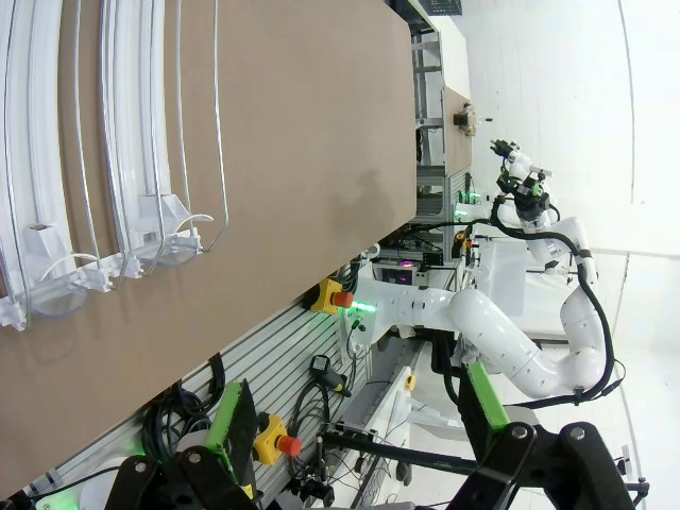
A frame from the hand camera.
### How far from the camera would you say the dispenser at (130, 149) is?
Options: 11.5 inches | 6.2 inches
11.5 inches

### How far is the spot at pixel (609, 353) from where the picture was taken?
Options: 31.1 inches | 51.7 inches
31.1 inches

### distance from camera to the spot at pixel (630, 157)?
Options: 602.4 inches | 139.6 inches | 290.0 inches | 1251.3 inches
139.6 inches

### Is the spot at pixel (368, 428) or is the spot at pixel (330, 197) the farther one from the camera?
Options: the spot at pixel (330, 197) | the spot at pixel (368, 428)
the spot at pixel (368, 428)

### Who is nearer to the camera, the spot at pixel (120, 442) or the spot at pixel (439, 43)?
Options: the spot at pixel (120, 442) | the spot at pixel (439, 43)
the spot at pixel (120, 442)

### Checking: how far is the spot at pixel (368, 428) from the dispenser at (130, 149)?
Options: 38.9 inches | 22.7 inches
38.9 inches

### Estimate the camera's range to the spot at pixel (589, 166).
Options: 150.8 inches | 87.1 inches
150.8 inches

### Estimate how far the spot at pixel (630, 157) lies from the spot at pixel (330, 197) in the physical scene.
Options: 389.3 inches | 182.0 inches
182.0 inches

